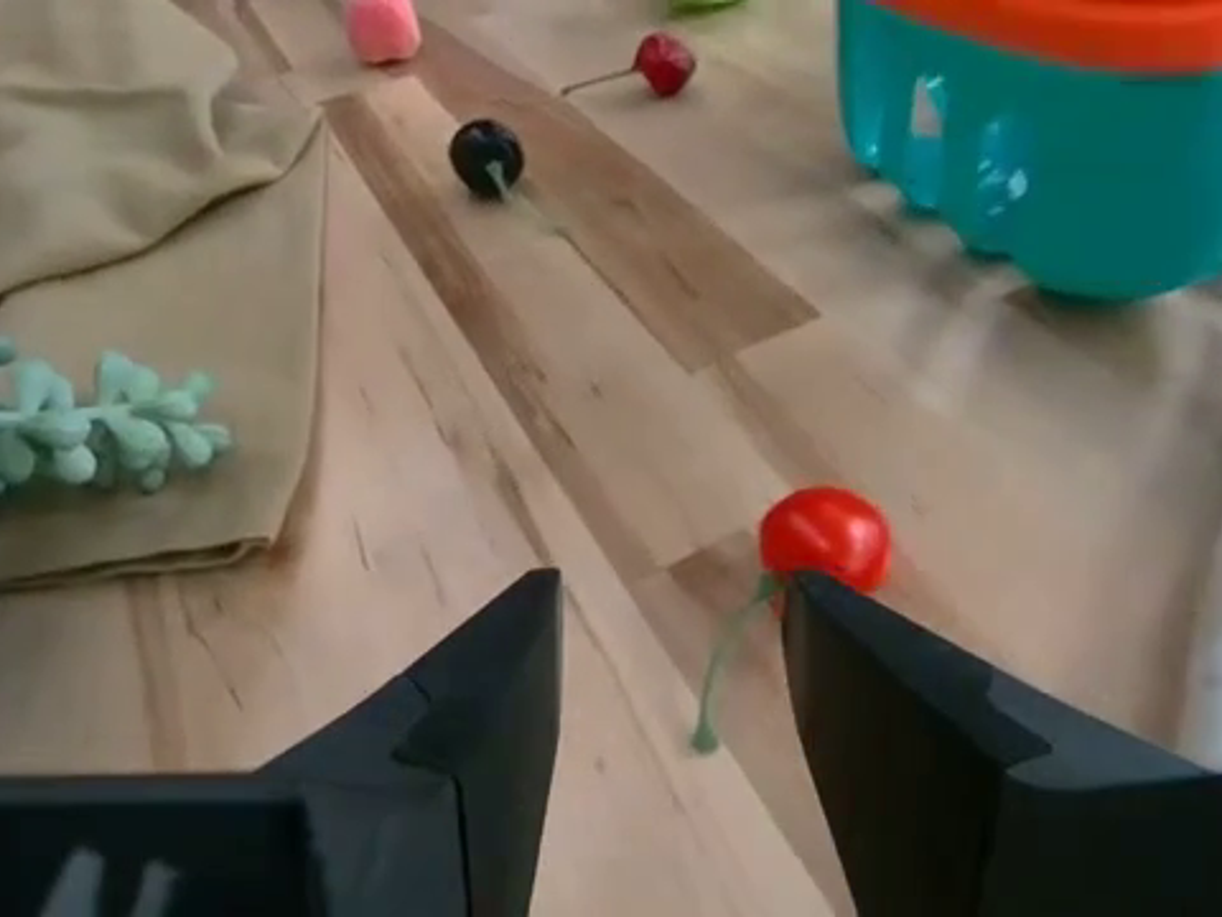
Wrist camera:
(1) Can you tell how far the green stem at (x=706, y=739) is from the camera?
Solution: 14.6 centimeters.
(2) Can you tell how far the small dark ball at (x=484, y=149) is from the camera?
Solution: 26.7 centimeters.
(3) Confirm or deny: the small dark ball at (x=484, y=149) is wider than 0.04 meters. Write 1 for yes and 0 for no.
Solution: 0
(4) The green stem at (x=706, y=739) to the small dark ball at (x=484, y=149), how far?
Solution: 20.0 centimeters.
